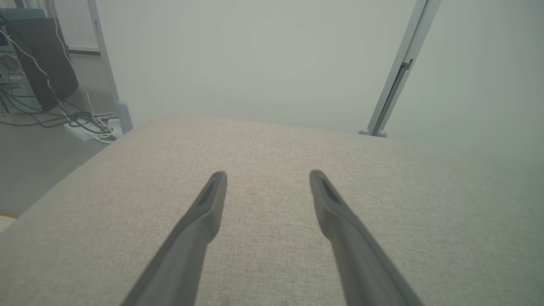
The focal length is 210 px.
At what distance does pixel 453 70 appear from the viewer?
0.67 metres

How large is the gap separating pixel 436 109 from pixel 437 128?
0.08 meters

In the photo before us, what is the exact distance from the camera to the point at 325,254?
0.656 feet

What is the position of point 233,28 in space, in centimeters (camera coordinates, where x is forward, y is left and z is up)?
(64.0, 11.7, 41.8)

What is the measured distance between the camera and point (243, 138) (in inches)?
14.98

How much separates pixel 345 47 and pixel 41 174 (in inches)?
48.76

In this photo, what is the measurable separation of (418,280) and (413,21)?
2.423 ft

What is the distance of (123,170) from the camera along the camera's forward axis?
0.928 ft

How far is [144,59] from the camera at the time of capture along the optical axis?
2.295 feet

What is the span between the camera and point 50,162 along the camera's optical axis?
0.85m

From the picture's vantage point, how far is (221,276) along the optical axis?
0.18 metres

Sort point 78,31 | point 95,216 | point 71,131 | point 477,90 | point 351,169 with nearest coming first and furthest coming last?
point 95,216 < point 351,169 < point 477,90 < point 71,131 < point 78,31

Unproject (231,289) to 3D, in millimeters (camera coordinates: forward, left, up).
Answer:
(170, 32, -106)

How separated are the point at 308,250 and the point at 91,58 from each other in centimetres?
283.2

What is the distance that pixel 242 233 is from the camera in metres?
0.21

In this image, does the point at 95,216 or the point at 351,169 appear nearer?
the point at 95,216

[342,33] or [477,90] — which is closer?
[342,33]

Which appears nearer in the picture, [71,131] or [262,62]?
[262,62]

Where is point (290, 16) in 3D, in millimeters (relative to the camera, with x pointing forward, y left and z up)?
(616, -57, 438)

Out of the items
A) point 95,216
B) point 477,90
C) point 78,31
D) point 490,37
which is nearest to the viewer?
point 95,216

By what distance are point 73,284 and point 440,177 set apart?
1.562ft

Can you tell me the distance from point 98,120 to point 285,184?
127.8 centimetres

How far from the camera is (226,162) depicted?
1.009 ft
